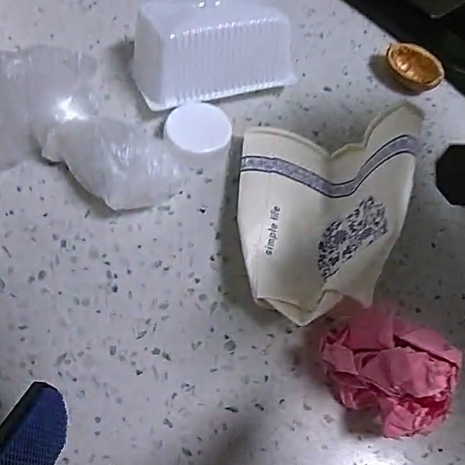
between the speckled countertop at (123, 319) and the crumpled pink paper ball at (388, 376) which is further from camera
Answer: The speckled countertop
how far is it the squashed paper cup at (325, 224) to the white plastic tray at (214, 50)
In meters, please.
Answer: About 0.096 meters
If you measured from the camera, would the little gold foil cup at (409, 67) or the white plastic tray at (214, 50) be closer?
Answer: The white plastic tray
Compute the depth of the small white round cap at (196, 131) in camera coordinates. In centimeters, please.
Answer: About 21.7 centimeters
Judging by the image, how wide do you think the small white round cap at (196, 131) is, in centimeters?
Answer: About 3.2 centimeters
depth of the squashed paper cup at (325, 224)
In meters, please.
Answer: About 0.208 meters
